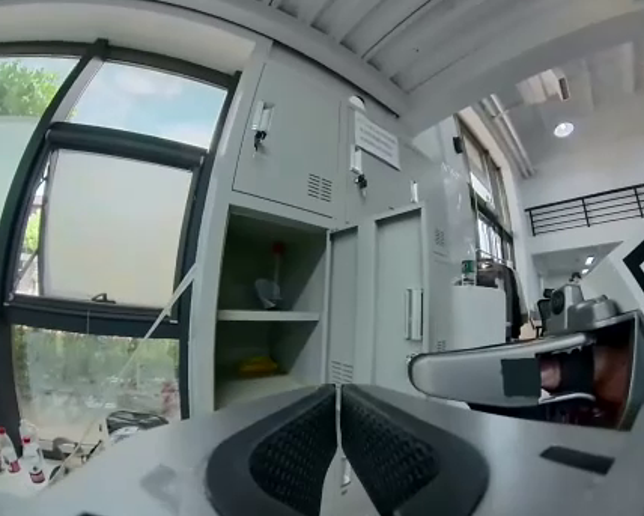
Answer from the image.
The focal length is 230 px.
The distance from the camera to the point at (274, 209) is 0.487 meters.
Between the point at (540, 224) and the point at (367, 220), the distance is 7.555 meters.
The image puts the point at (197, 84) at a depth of 1.154 meters.
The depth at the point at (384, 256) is 0.432 meters.
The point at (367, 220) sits 0.469 meters from the camera.
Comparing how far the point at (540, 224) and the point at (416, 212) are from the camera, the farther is the point at (540, 224).
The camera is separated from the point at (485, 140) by 4.247 meters.
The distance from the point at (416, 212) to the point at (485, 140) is 5.877 meters.
